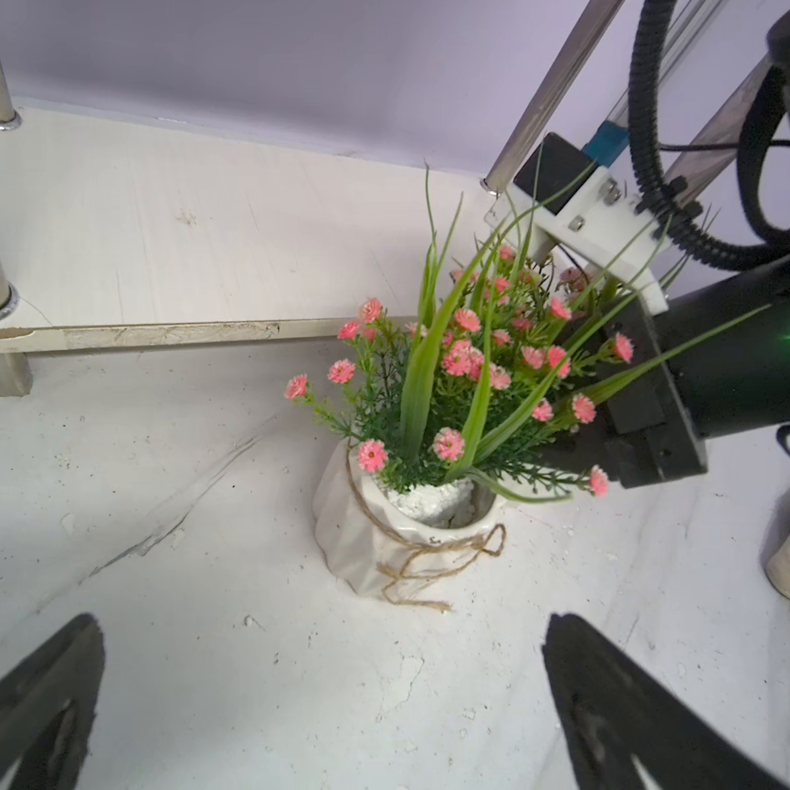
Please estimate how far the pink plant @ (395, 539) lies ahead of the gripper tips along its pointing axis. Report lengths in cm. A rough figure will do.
11

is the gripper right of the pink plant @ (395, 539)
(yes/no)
no

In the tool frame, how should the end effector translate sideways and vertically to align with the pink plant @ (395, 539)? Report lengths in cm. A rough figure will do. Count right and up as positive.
[3, -8]

